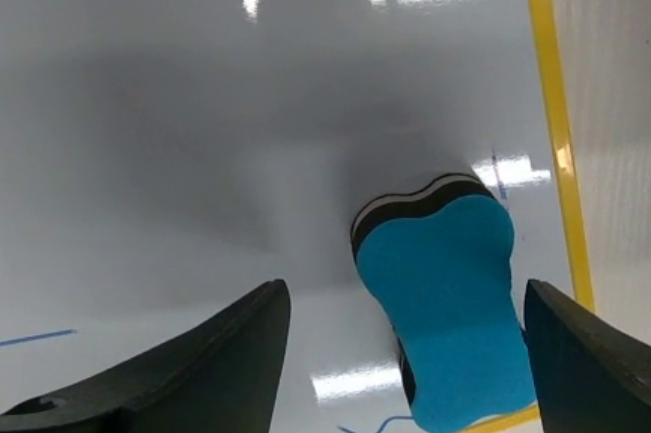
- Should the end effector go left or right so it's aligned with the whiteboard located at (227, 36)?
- left
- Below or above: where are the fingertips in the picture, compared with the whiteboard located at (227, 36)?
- below
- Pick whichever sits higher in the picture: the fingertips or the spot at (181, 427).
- the fingertips
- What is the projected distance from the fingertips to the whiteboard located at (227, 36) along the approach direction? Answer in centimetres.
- approx. 4.1 cm
